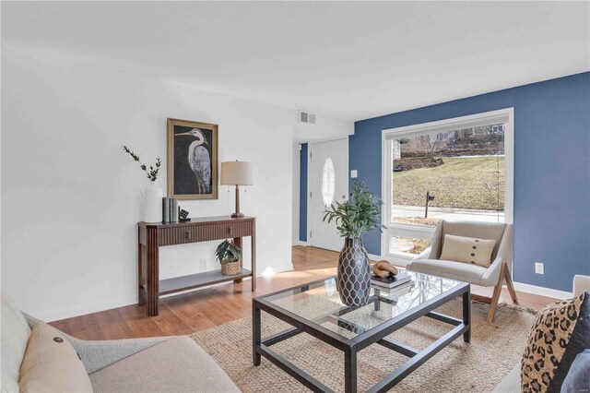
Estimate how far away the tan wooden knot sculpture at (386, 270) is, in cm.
234.4
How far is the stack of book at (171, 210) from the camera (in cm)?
308.8
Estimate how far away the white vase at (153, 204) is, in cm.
301.6
